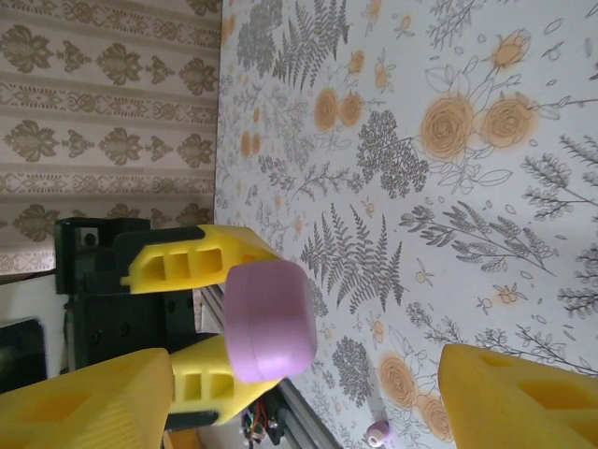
### Range to the surface at (x=393, y=322), in meters? Leave out the unit.
0.289

### I'd like the distance from the camera to the surface at (x=266, y=81). In meters, please. Leave out the unit.
0.475

### What depth does the camera see the surface at (x=69, y=244) at, in meters? Leave out the unit.
0.164

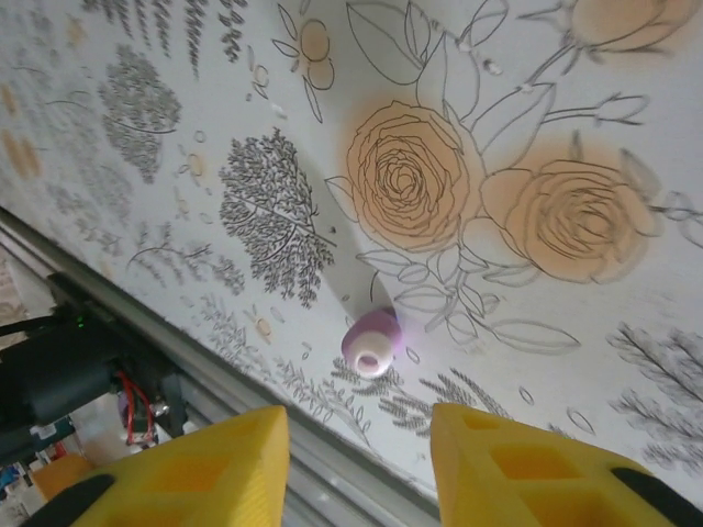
### Range to the surface at (x=494, y=316), in meters? Leave out the unit.
0.108

### I'd like the distance from the camera to the surface at (x=303, y=289). In meters, please. Leave out the unit.
0.155

### What depth does the camera see the surface at (x=224, y=234) at, in meters? Leave out the unit.
0.176

